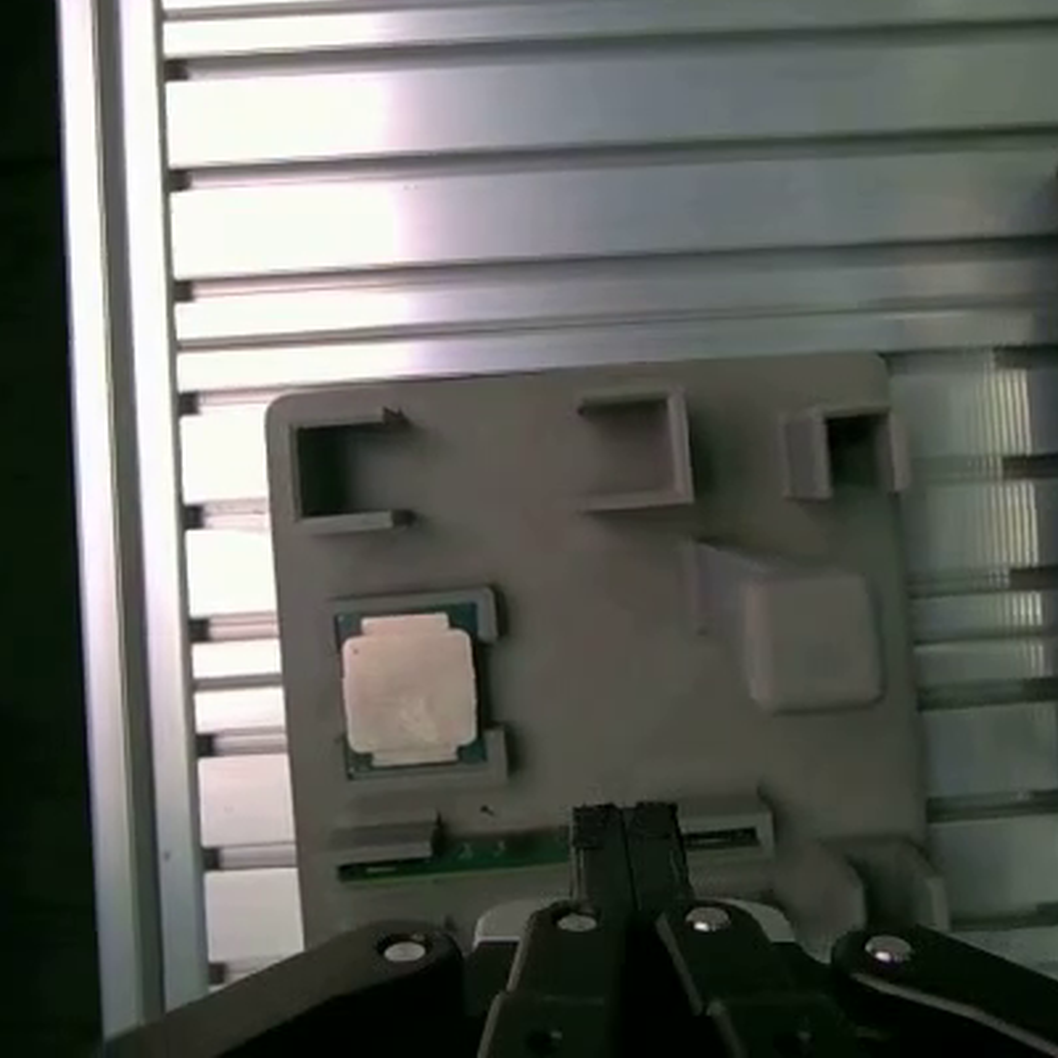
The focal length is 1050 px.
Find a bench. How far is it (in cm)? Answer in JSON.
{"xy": [513, 138], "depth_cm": 37.2}
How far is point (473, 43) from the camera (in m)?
0.373
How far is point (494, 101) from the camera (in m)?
0.372
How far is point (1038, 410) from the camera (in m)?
0.372
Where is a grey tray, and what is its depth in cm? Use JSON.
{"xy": [589, 558], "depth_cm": 36.2}
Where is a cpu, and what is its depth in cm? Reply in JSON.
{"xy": [410, 687], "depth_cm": 34.4}
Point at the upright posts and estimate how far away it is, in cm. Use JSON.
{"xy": [803, 455], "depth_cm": 33.8}
